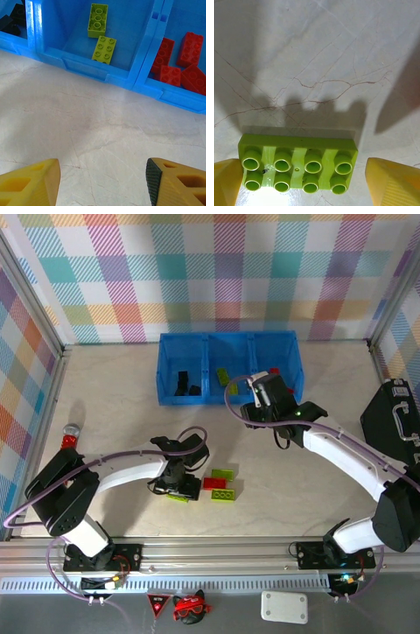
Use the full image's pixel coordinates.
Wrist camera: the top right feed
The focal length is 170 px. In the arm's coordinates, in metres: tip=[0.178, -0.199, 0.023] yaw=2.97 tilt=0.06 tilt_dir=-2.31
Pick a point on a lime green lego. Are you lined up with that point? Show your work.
Lime green lego: at (297, 165)
Spot straight below the gripper: (303, 167)
Offset right in the picture: about -0.003 m
Offset up in the picture: about 0.001 m
Picture right, in the arm's axes = (cos(yaw), sin(yaw)) = (cos(2.97), sin(2.97)) = (-0.985, 0.171)
Picture up, in the arm's axes = (-sin(yaw), cos(yaw)) = (-0.171, -0.985)
Move = offset right * picture right + offset up * picture up = -0.003 * (-0.985, 0.171) + 0.001 * (-0.171, -0.985) = (0.003, -0.001) m
New position = tip + move = (0.178, -0.199) + (0.003, -0.001) = (0.181, -0.200) m
Distance to move = sqrt(0.003^2 + (-0.001)^2) = 0.003 m
Lined up (within 0.02 m)? 0.003 < 0.02, so yes
